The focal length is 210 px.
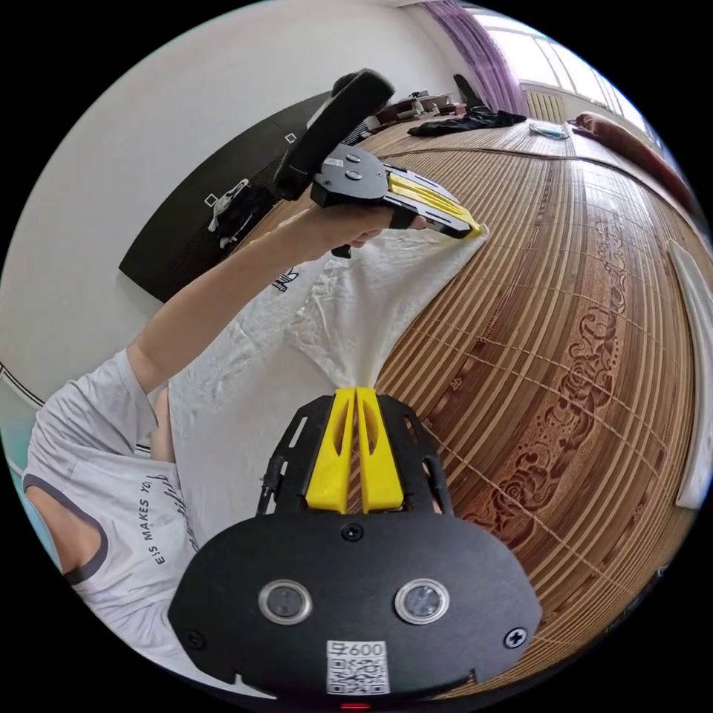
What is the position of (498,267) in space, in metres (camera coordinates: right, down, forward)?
(0.183, -0.128, 0.215)

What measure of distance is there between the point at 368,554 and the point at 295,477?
1.42 inches

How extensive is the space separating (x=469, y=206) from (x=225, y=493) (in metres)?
0.692

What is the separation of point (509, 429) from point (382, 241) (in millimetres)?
344

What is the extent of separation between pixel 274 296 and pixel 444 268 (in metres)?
0.375

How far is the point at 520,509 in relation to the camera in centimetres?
10.7

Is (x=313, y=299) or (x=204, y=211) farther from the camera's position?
(x=204, y=211)

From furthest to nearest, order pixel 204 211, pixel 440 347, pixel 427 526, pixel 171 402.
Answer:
1. pixel 204 211
2. pixel 171 402
3. pixel 440 347
4. pixel 427 526

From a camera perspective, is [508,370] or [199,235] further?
[199,235]

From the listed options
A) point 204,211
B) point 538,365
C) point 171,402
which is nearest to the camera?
point 538,365

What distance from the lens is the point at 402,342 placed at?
26.1cm

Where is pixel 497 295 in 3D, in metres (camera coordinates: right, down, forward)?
(0.166, -0.084, 0.205)

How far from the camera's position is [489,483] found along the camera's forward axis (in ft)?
0.432

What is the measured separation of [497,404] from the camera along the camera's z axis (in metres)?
0.159

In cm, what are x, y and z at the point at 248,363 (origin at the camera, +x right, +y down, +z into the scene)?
(-22.8, -0.7, 40.7)

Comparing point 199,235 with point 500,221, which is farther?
point 199,235

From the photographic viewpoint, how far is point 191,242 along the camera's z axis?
114.1 cm

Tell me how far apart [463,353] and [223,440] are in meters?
0.449

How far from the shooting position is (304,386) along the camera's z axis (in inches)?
11.74

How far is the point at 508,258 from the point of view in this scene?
0.208 meters

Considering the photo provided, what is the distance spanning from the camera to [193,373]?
0.562m

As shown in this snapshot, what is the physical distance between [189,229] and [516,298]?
196.6 cm

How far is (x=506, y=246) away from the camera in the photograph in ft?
0.698
